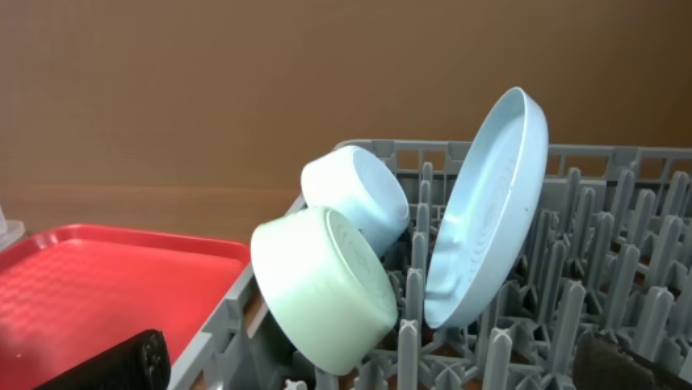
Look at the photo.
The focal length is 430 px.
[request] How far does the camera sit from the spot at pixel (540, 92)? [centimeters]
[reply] 53.9 centimeters
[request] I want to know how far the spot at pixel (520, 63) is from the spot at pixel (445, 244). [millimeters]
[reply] 283 millimeters
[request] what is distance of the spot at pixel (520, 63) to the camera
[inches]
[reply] 20.8 inches
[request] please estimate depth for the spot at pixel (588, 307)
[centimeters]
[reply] 36.6 centimeters
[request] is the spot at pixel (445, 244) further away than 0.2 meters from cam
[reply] Yes
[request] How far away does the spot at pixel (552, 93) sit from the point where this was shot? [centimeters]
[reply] 53.8 centimeters
